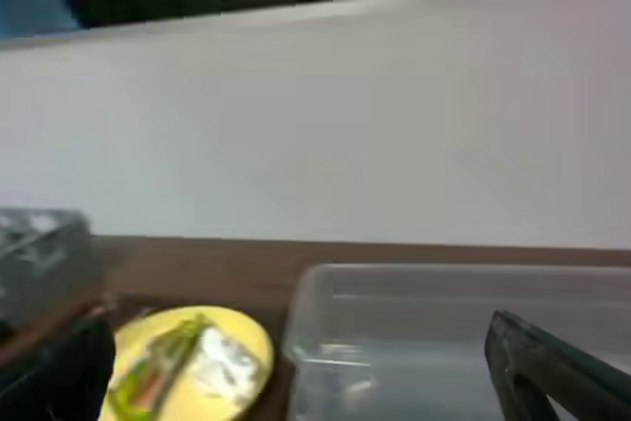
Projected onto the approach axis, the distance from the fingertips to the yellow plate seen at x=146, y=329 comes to 10.3 inches.
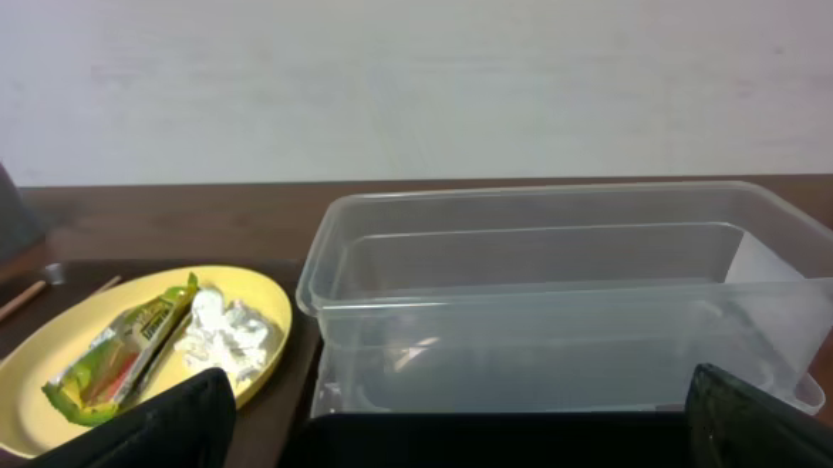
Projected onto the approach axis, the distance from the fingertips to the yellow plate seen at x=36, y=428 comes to 5.3 inches.
